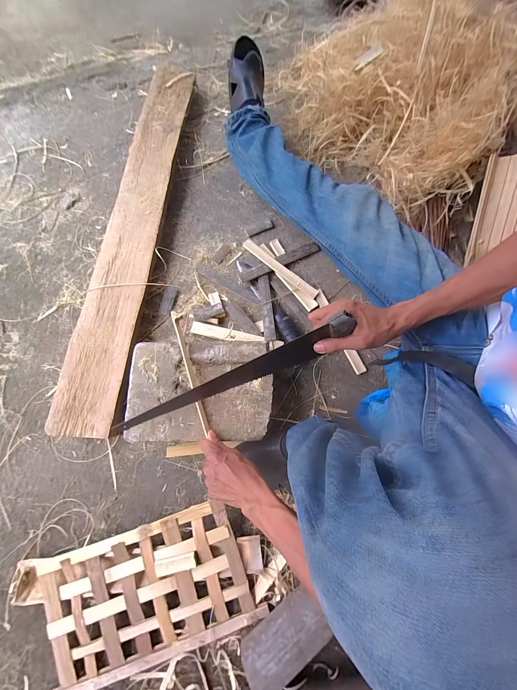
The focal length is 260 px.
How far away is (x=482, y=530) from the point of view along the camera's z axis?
11.4 centimetres

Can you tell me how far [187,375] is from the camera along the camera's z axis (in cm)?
53.3

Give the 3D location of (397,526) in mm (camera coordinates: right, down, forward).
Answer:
(67, 87, 126)

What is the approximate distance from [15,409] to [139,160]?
0.69m

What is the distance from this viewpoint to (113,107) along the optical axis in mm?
826

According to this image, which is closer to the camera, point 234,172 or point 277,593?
point 277,593

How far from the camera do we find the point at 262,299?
65.8 cm

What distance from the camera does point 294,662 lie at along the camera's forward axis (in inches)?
16.26

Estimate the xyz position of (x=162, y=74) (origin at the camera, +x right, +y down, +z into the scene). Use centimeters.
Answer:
(-28.9, -81.4, 79.4)

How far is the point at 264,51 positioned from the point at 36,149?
787 millimetres

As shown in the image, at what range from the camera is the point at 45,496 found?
547mm

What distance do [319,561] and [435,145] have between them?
85.5cm

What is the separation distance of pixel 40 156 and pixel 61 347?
23.28 inches

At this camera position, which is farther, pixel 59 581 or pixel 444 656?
pixel 59 581

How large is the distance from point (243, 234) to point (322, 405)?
497 millimetres

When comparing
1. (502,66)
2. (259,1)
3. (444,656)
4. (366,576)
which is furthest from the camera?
(259,1)

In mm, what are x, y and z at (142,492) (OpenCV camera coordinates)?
(-246, 312, 557)

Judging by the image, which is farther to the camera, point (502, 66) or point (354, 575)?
point (502, 66)

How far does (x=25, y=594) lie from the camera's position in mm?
476

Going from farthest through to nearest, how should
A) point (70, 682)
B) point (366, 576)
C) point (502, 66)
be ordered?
point (502, 66) → point (70, 682) → point (366, 576)

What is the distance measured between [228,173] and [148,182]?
0.23 metres

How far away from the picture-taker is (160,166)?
27.93 inches

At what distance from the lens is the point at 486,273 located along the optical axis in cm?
33.0
